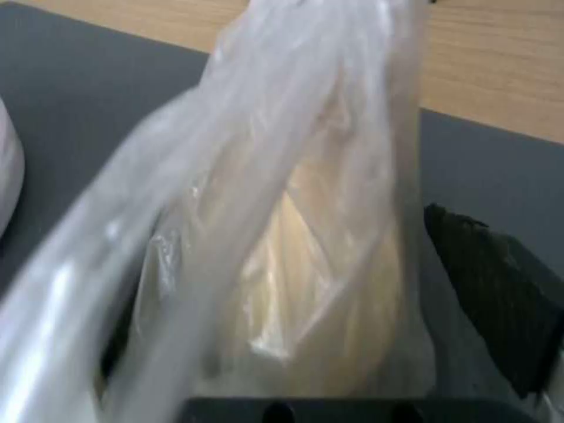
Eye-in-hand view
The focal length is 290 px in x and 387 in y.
Input: Say which is more distant from the camera: point column 426, row 195 or point column 187, row 39.
Output: Point column 187, row 39 is the more distant one.
Input: Depth comparison between point column 412, row 114 and point column 413, row 202: which is farther?
Output: Point column 412, row 114 is the farther one.
Input: Camera distance of point column 472, row 201, in mm?
Output: Roughly 142 mm from the viewpoint.
Input: How far from the camera would you say point column 153, row 22 is, in mm?
Output: I'd estimate 279 mm.
Input: Estimate the distance between the camera and point column 423, row 189. (in mm)
Output: I'd say 152 mm.
Input: Find the distance between point column 187, row 39 and point column 412, row 114. (in mm)
Output: Just about 198 mm.
